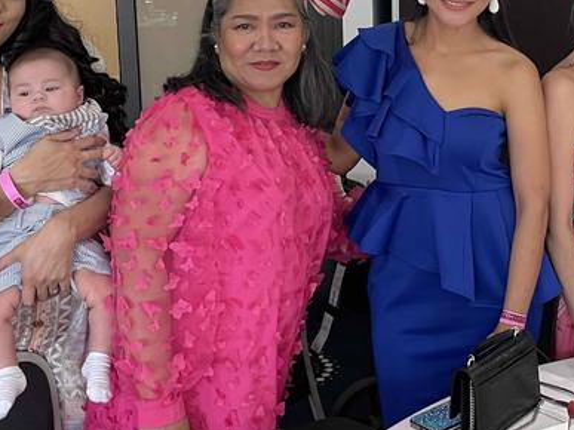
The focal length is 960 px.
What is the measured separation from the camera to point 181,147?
1893 mm

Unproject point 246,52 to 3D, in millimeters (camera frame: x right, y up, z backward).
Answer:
(-83, 336, -1993)

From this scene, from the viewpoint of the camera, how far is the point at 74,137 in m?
2.05

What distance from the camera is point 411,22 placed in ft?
7.80

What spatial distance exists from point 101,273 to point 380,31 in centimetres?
89

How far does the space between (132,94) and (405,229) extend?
3613 millimetres

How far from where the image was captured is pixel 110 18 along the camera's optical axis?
5.93 m

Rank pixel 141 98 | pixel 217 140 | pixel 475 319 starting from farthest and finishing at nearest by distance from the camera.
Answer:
pixel 141 98 → pixel 475 319 → pixel 217 140

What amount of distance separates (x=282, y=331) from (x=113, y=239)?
1.34 ft

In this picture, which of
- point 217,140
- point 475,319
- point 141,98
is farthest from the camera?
point 141,98

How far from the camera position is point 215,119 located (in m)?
1.94

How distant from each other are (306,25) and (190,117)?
366 millimetres

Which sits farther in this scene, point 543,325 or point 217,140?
point 543,325

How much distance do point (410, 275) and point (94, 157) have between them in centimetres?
79

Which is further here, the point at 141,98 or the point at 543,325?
the point at 141,98

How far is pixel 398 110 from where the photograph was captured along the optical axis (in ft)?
7.29

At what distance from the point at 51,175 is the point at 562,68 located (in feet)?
3.96

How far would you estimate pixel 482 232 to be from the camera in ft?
7.24

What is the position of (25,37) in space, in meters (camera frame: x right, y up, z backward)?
(-0.55, 0.37, -2.06)

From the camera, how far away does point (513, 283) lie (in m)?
2.12

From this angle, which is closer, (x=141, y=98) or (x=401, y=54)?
(x=401, y=54)

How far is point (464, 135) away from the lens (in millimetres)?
2149

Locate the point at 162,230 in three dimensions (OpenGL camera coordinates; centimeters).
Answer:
(-24, -3, -189)
